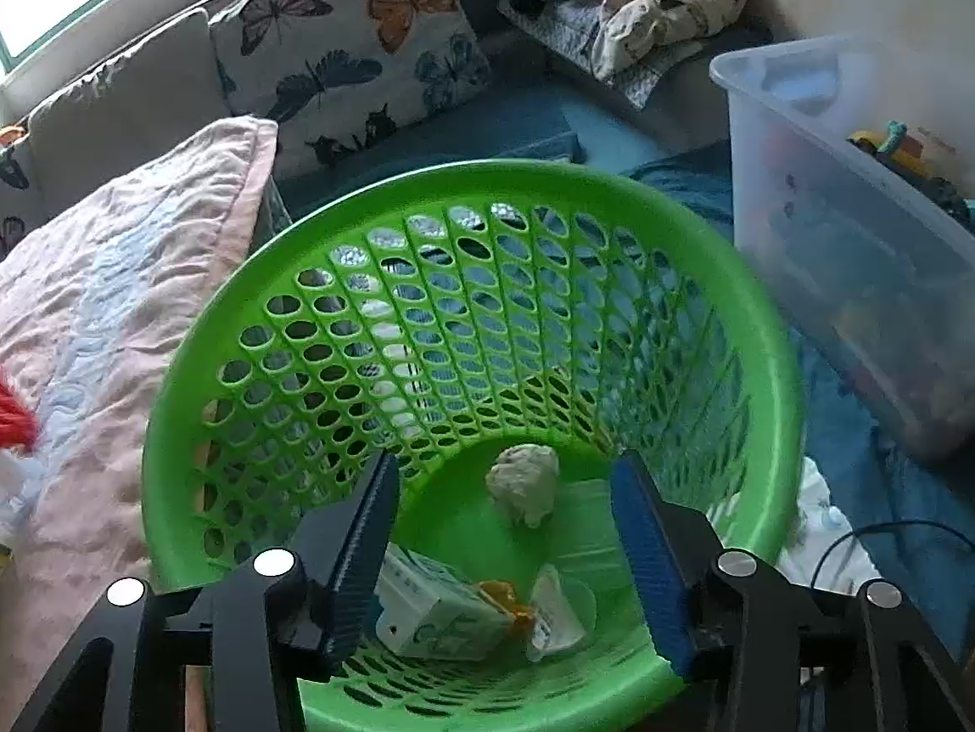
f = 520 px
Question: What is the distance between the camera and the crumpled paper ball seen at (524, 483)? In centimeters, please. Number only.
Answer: 36.4

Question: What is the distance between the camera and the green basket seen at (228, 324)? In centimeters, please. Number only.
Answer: 23.9

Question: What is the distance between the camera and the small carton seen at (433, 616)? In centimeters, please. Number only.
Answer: 23.8

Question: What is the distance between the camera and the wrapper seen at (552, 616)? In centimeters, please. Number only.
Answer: 30.8

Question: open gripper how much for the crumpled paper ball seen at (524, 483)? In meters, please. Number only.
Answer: 0.053

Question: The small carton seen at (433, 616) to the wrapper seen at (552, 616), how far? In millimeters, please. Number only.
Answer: 107

